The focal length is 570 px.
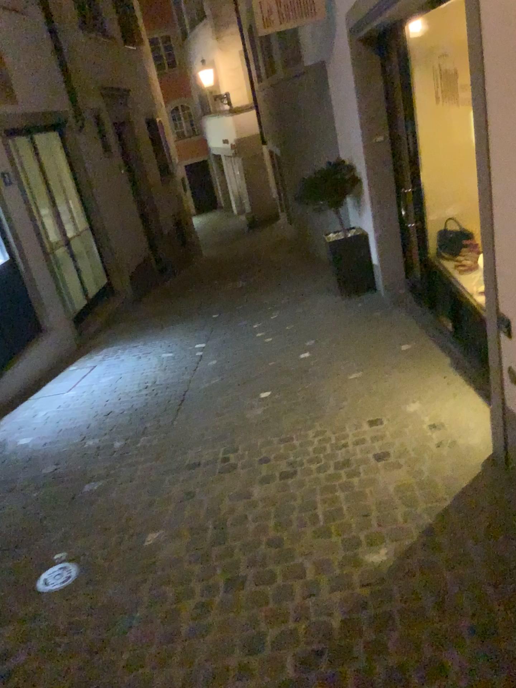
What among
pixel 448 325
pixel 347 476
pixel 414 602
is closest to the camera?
pixel 414 602

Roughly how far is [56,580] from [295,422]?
5.41 ft

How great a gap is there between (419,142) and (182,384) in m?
2.74

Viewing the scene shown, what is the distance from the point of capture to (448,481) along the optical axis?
2580 millimetres

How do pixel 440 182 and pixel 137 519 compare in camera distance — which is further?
pixel 440 182

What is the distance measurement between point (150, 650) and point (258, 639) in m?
0.39

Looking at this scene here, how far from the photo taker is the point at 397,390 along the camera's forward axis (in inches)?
146

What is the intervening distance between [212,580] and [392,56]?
3956 millimetres

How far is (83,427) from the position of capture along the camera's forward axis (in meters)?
4.25

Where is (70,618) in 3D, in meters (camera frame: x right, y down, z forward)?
(-0.74, 1.12, 2.27)

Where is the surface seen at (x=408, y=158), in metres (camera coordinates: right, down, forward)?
(1.23, -1.44, 4.64)

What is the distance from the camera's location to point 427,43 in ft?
13.9

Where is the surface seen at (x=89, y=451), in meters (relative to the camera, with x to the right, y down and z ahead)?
(-1.12, 0.77, 3.81)

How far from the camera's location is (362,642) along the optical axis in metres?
1.83

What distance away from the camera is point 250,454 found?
10.8 ft

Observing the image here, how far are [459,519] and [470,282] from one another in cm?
198

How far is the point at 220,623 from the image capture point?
81.3 inches

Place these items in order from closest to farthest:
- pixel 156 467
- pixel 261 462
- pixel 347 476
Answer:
pixel 347 476, pixel 261 462, pixel 156 467

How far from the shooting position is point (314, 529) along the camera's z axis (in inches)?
97.3

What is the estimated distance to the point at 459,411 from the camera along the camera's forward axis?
325 cm

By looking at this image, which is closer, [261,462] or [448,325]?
[261,462]

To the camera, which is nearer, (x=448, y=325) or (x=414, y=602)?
(x=414, y=602)

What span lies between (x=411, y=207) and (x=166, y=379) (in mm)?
2554
